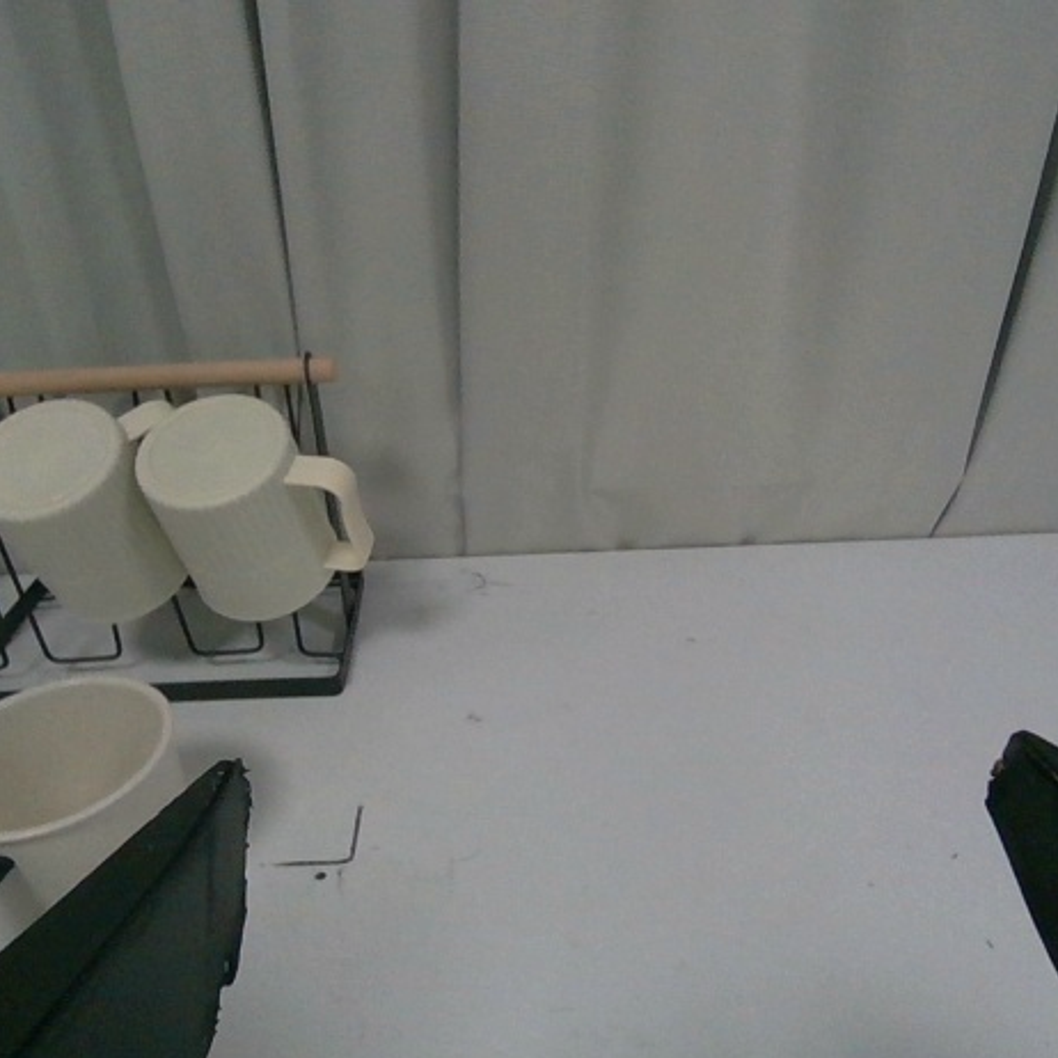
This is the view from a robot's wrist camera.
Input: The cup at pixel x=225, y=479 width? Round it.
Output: Approx. 3 inches
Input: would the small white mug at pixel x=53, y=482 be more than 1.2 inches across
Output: Yes
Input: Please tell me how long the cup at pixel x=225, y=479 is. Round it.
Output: Approx. 5 inches
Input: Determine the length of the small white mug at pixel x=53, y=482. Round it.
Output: Approx. 5 inches
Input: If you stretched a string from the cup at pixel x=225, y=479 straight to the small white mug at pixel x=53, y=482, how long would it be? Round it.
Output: Approx. 3 inches
